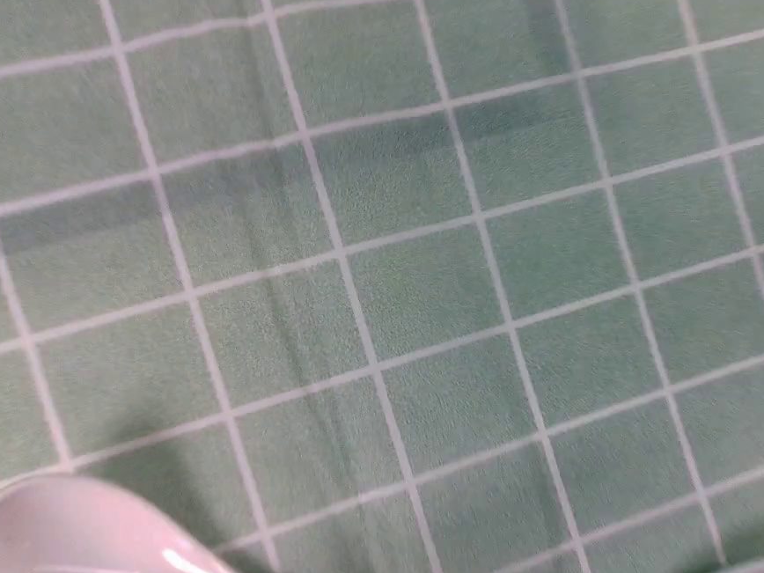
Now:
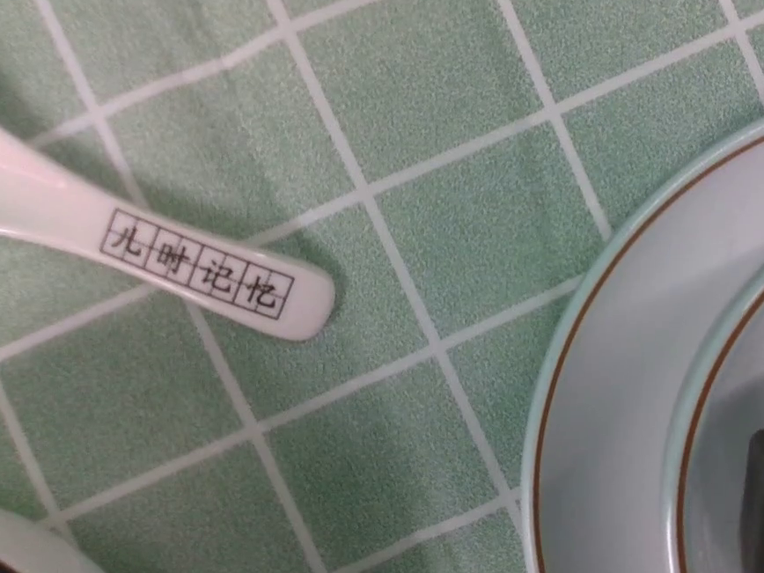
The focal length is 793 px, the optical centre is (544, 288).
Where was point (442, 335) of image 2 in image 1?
out of view
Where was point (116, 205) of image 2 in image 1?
out of view
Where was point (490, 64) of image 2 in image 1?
[562, 545]
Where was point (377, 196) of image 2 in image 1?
out of view
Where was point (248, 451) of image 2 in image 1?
out of view
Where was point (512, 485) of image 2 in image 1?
out of view
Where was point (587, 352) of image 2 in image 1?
out of view
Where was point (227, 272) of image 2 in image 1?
out of view
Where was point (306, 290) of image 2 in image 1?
out of view
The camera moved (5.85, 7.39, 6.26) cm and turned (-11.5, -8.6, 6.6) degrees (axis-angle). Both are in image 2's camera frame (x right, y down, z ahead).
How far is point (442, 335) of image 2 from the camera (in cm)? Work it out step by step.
In image 1: out of view, so can't triangulate
Depth by eye ≈ 17.8 cm
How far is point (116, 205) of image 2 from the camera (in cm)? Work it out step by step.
In image 1: out of view, so can't triangulate
Depth by eye ≈ 16.4 cm
